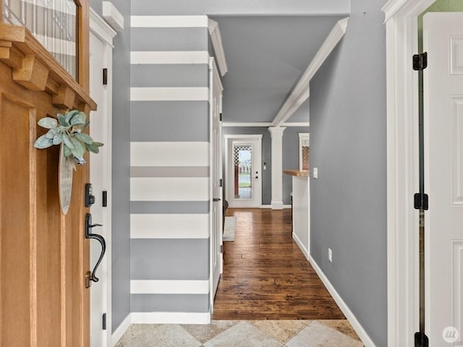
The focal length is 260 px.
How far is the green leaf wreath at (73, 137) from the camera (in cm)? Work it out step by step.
Endpoints: (33, 145), (103, 145)
Physical span ≈ 18.7 cm
Span in the image = 103 - 33 = 70 px
Depth = focal length * physical span / span in the image = 260 * 18.7 / 70 = 69.5 cm
